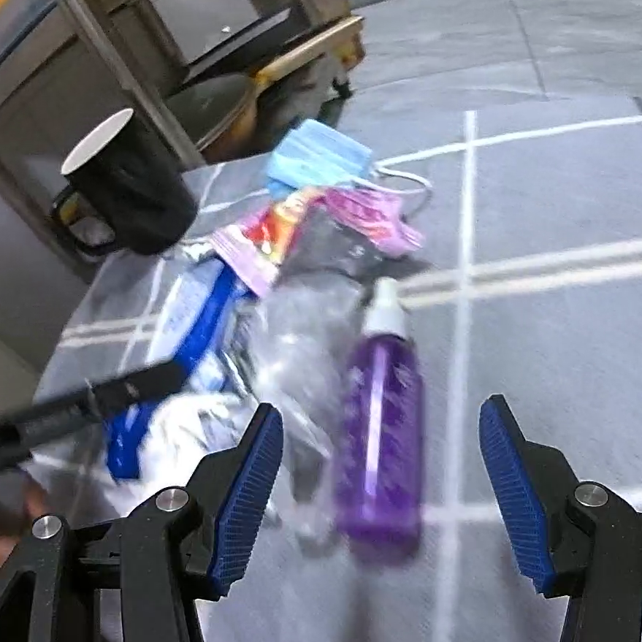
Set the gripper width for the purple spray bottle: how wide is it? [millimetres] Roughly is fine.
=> 34 millimetres
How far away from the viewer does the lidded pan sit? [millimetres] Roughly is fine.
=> 559 millimetres
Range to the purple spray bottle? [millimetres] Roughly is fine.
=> 174 millimetres
